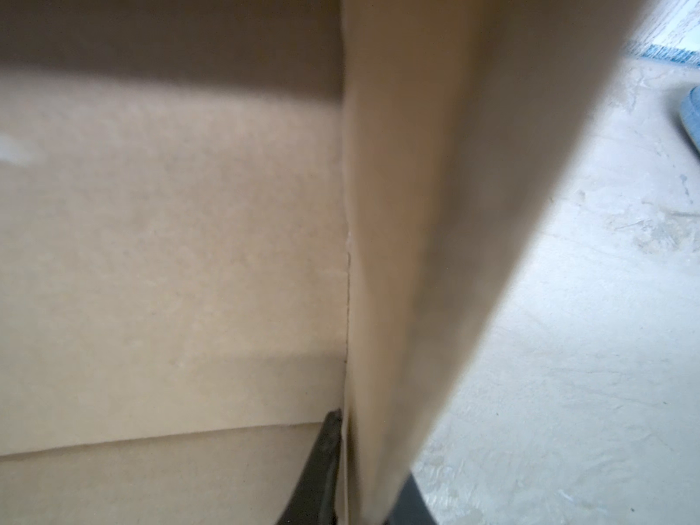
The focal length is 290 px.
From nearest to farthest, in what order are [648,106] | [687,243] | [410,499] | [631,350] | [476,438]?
[410,499]
[476,438]
[631,350]
[687,243]
[648,106]

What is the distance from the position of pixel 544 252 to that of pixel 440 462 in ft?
0.442

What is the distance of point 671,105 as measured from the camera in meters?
0.249

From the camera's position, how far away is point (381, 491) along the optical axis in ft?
0.217

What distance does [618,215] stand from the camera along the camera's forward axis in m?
0.204

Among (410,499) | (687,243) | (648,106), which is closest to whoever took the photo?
(410,499)

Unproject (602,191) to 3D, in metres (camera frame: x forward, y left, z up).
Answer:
(0.210, -0.183, 0.049)

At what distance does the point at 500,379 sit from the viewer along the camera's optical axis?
15.9cm

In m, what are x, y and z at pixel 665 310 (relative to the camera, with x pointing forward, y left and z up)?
(0.181, -0.197, -0.028)

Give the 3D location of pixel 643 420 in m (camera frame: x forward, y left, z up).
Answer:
(0.158, -0.158, -0.080)

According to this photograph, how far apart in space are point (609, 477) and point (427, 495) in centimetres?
9.4

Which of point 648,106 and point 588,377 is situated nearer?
point 588,377

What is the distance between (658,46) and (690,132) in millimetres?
139

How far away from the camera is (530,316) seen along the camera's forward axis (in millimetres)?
173

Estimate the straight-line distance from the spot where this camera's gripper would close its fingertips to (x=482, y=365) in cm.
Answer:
9.8

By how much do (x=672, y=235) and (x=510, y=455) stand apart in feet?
0.618

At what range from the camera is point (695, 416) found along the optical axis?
6.31 inches

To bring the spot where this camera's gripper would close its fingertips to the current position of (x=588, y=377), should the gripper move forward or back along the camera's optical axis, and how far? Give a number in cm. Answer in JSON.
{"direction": "forward", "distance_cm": 6.8}

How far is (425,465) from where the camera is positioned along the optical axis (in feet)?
0.470

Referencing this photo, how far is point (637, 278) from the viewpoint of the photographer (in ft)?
0.615

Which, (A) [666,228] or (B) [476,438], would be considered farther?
(A) [666,228]

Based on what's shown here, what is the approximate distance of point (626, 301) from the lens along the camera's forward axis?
181 mm

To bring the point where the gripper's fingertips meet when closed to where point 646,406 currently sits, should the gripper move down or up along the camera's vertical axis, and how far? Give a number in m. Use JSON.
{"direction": "down", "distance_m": 0.025}

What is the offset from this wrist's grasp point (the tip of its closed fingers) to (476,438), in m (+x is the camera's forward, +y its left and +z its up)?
(0.054, -0.063, -0.034)

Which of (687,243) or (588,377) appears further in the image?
(687,243)

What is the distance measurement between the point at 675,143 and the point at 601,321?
17.6cm

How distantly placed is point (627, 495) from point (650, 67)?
332 millimetres
